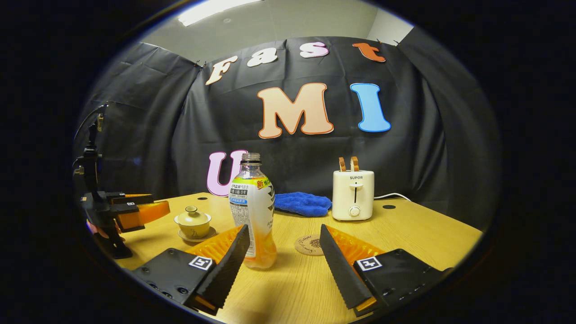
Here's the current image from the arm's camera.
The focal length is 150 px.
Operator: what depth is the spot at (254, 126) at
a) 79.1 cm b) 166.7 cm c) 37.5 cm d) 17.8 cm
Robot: a)
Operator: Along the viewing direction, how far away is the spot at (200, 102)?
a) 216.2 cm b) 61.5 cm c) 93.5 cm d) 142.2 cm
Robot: c)
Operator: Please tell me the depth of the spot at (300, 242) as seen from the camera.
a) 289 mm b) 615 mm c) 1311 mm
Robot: a)
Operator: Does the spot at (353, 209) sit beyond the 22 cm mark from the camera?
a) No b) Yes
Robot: b)
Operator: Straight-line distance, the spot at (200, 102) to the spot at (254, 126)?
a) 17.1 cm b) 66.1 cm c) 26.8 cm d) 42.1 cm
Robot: b)
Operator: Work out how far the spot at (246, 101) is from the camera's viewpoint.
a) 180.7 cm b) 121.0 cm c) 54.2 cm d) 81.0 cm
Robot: d)
